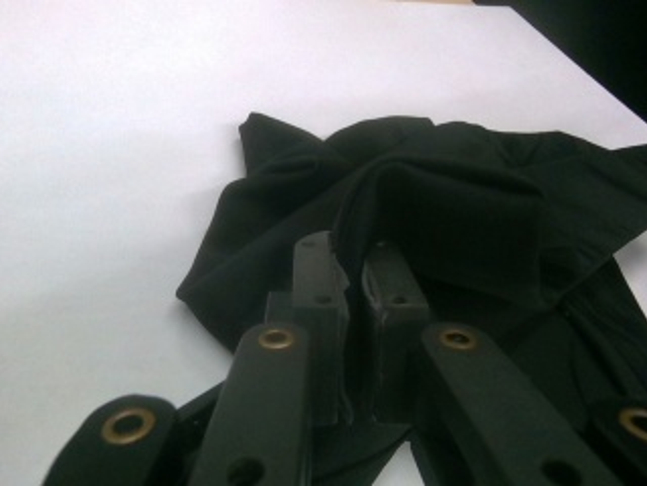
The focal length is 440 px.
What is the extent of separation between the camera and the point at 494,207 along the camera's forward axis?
134mm

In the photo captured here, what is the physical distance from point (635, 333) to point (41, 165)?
0.32m

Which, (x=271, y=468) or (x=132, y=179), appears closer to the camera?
(x=271, y=468)

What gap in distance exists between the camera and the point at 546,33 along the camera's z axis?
551 mm

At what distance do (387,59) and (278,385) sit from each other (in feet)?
1.08

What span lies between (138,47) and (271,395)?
0.790 feet

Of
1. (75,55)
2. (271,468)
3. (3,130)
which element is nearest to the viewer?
(271,468)

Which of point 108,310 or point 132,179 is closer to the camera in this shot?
point 108,310

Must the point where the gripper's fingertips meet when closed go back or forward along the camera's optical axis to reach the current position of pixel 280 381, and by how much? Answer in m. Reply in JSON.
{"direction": "back", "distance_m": 0.052}

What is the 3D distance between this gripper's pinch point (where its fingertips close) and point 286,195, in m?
0.07

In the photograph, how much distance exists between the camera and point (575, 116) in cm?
41.9

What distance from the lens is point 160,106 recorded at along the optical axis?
219 millimetres

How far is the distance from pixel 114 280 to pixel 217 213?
0.158 ft

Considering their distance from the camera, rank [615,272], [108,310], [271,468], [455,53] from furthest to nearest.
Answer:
[455,53]
[615,272]
[108,310]
[271,468]

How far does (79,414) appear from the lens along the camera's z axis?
13.0 cm

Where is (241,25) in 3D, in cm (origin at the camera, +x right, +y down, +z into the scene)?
(-5.5, -14.7, 29.2)

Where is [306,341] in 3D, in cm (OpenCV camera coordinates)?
(-0.3, 1.6, 7.1)

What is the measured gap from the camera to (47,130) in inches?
7.24

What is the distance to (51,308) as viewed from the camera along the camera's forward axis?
0.14 m

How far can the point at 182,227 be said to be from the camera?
7.20 inches

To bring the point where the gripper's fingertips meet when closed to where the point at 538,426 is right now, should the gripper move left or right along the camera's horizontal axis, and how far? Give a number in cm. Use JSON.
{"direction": "right", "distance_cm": 2.3}

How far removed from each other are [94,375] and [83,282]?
0.04m

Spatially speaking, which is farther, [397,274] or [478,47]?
[478,47]

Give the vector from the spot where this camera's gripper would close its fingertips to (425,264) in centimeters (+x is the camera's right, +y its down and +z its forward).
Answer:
(2.9, -0.1, 2.8)

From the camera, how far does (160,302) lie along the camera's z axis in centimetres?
16.0

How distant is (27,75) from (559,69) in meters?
0.49

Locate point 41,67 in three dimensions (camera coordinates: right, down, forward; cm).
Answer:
(-13.6, -8.4, 20.3)
